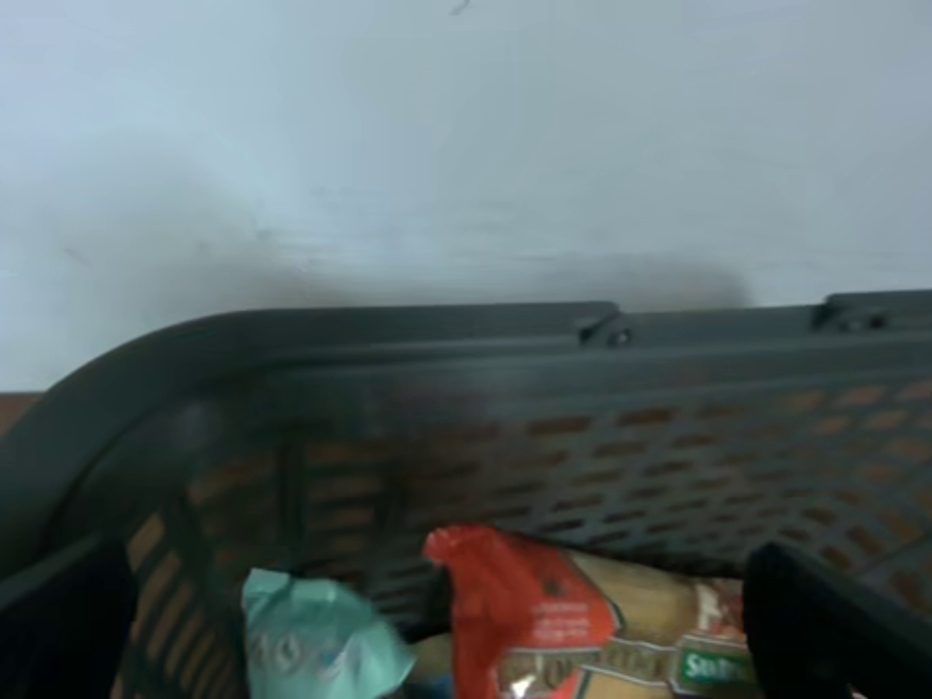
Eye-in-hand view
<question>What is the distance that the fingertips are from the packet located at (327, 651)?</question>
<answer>166 millimeters</answer>
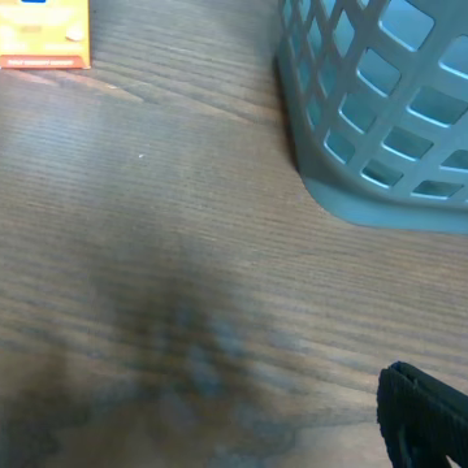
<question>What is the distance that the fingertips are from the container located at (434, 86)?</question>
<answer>164 millimeters</answer>
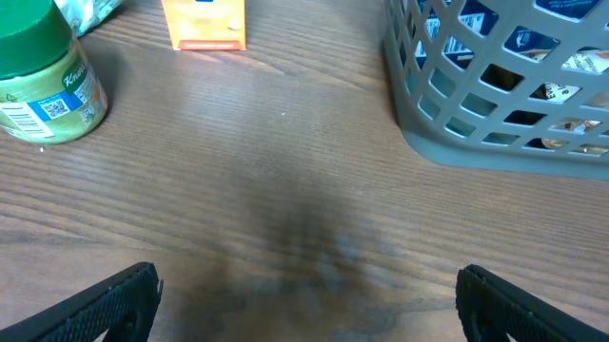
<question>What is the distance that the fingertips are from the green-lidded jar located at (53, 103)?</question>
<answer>200 millimeters</answer>
